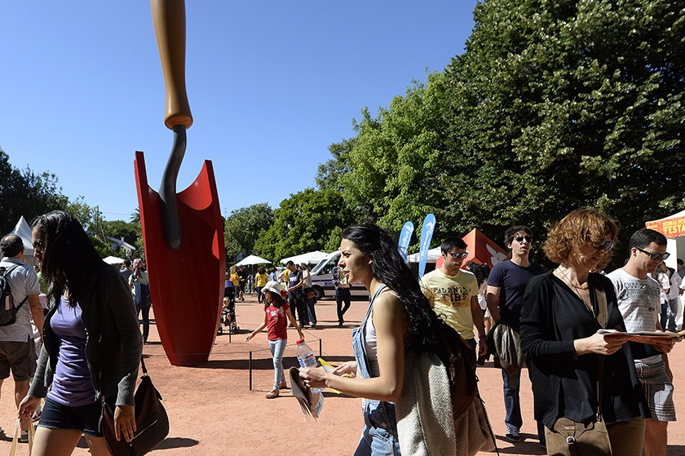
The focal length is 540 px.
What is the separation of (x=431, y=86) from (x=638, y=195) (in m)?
15.0

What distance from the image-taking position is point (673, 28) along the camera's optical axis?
16812 mm

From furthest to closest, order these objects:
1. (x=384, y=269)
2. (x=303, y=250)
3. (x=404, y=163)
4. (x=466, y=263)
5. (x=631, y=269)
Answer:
(x=303, y=250)
(x=404, y=163)
(x=466, y=263)
(x=631, y=269)
(x=384, y=269)

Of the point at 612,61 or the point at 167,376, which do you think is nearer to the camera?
the point at 167,376

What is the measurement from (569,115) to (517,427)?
1545 centimetres

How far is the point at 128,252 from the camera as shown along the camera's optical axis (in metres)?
59.6

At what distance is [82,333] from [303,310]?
13.2 m

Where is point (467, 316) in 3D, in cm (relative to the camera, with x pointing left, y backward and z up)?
(-120, -521, -85)

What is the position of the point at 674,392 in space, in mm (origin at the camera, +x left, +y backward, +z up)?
(-4301, -7100, -2129)

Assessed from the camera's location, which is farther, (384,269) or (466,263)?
(466,263)

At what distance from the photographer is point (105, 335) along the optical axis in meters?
2.55

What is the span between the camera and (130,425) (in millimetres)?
2504

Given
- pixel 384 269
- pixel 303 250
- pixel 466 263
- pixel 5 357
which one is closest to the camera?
pixel 384 269

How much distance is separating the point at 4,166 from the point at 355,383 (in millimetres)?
41572

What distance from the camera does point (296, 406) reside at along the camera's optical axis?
21.1 feet

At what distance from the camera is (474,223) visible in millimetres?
21262

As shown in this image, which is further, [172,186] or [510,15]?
[510,15]

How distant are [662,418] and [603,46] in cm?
1718

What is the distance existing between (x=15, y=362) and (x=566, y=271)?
4.95m

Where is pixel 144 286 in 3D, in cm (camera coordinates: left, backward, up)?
(435, -1173, -129)

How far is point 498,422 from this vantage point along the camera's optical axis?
571 centimetres

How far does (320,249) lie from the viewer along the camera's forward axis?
4251 cm

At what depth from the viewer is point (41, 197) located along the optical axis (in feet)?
126
